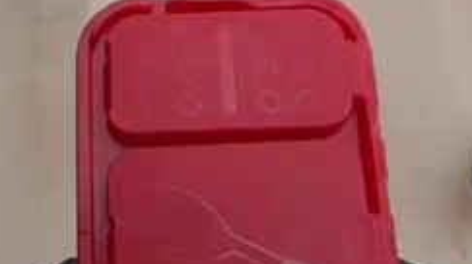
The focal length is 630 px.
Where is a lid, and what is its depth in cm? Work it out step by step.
Position in the image: (241, 263)
Endpoints: (78, 211), (386, 199)
Size in the image = sqrt((386 - 78)^2 + (211 - 199)^2) = 308 px
True size ≈ 4.5 cm
Distance from the camera = focal length * true size / size in the image = 630 * 4.5 / 308 = 9.2 cm
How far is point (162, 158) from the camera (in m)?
0.093
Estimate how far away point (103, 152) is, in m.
0.095
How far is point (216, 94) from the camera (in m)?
0.094
